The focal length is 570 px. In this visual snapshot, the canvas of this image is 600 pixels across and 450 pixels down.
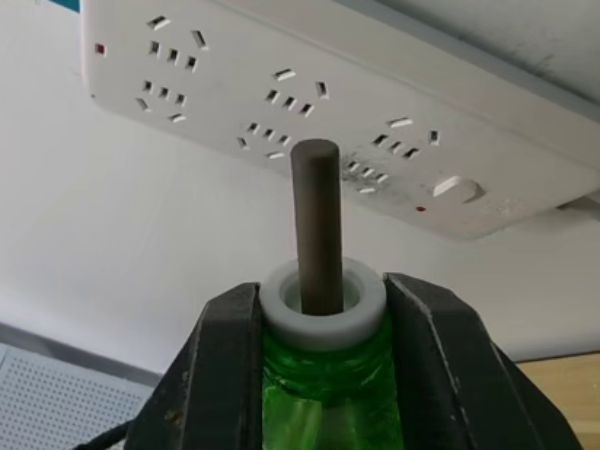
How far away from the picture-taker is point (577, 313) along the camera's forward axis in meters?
0.39

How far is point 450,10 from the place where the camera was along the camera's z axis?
0.604ft

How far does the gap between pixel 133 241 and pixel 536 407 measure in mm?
463

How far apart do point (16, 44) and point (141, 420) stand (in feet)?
0.84

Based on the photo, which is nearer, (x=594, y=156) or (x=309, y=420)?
(x=309, y=420)

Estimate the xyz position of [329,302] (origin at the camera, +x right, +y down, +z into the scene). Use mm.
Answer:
(5, 13, 94)

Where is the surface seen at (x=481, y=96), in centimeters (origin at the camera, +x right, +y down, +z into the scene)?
(5.8, -4.1, 18.6)

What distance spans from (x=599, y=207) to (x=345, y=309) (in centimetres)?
20.9

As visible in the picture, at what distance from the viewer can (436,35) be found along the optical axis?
180 mm

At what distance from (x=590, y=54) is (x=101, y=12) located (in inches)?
6.17

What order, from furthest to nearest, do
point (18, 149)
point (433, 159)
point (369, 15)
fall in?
point (18, 149) → point (433, 159) → point (369, 15)

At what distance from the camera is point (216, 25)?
17.4 centimetres

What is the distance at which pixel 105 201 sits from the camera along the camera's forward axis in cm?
42.4

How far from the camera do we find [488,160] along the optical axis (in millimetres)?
210

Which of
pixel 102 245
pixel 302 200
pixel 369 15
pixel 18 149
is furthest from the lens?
pixel 102 245

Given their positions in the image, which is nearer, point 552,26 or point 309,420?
point 309,420

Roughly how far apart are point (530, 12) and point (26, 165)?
35.0 cm

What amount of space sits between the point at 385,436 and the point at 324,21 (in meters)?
0.12

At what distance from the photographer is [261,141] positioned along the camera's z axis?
0.763 feet

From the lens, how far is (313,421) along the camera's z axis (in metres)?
0.10

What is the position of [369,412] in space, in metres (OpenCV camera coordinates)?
(0.011, 0.032, 0.095)

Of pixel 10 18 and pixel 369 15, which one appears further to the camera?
pixel 10 18

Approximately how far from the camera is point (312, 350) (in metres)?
0.09
